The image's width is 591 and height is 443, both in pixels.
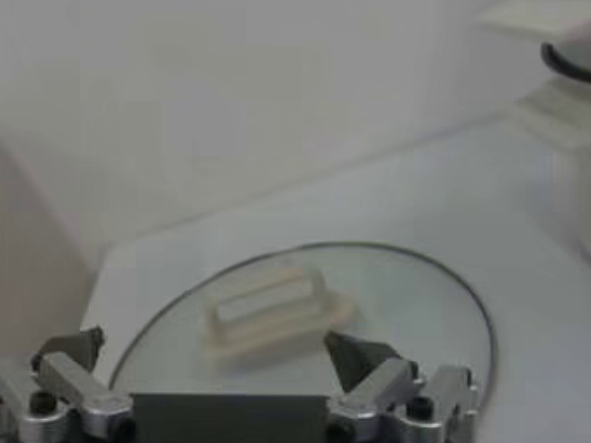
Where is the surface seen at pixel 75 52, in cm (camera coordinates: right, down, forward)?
(-23.6, -18.1, 57.9)

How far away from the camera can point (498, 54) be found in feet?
2.081

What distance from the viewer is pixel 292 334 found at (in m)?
0.397

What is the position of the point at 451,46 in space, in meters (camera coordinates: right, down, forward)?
(0.158, -0.183, 0.625)

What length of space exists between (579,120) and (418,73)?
1.071 ft

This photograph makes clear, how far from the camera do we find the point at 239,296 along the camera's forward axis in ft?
1.291

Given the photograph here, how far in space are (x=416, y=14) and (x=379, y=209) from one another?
0.207 meters

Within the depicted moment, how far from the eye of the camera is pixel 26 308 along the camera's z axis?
0.707m

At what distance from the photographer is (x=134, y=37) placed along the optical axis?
1.904 ft

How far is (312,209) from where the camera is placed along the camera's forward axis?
2.001ft

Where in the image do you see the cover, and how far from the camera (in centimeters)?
(303, 313), 40.1 centimeters

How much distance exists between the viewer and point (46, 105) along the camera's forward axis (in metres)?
0.599

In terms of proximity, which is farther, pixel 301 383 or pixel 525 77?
pixel 525 77

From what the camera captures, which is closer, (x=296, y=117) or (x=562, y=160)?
(x=562, y=160)

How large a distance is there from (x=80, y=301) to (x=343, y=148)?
0.383 metres

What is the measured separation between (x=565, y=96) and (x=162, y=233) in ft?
1.479

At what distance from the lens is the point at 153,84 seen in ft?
1.983

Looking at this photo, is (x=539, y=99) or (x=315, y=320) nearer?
(x=539, y=99)
